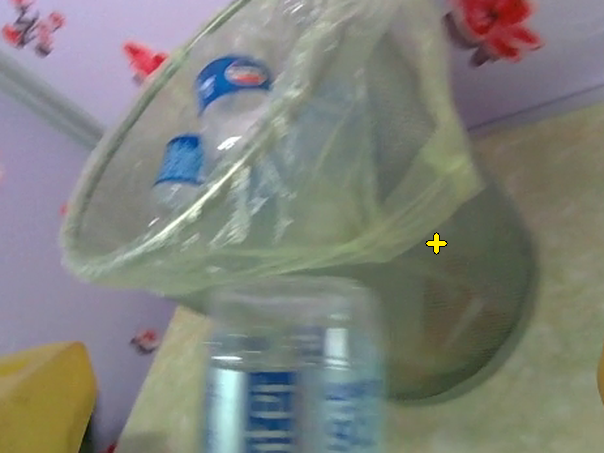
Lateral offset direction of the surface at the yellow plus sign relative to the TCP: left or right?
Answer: My answer: right.
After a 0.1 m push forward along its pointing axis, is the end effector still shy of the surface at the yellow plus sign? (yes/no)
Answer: Yes
